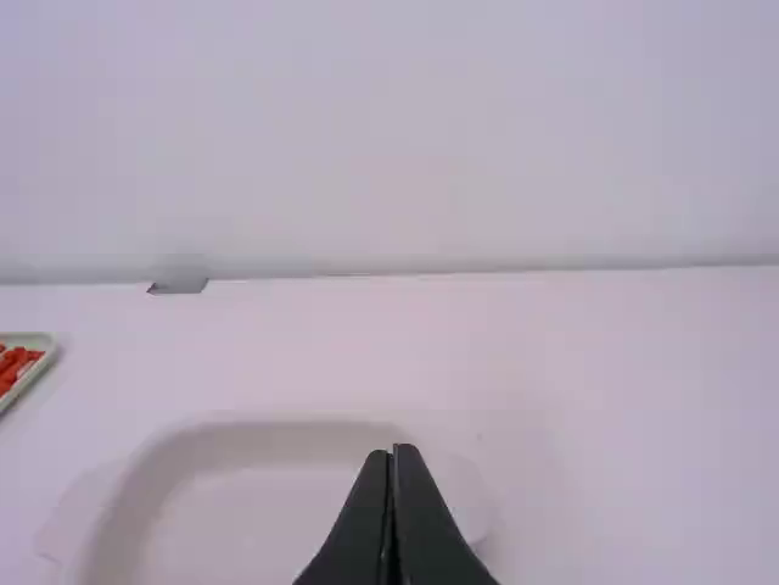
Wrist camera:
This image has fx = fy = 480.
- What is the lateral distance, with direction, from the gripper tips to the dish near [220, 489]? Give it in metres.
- 0.116 m left
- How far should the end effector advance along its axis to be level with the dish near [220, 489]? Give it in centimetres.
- About 16.0 cm
